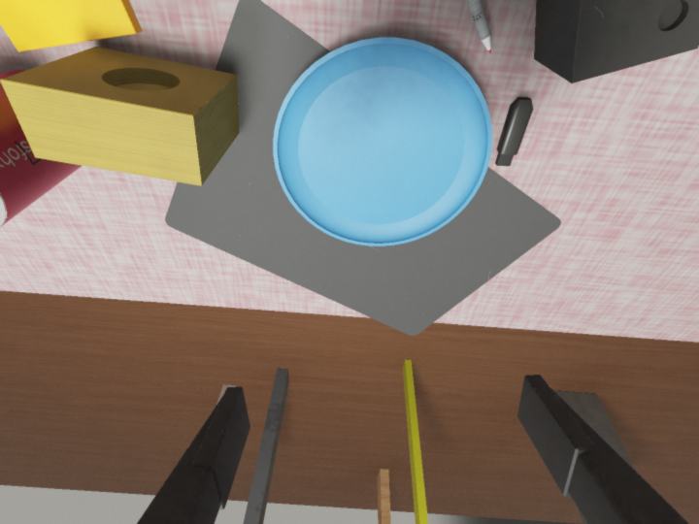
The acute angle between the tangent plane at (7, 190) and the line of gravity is 0 degrees.
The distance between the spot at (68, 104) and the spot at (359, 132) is 7 inches.
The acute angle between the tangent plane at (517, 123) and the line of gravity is 88 degrees.
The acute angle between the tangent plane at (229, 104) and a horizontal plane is 90 degrees.
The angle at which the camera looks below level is 48 degrees.
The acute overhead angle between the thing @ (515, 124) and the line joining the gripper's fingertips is 87 degrees.
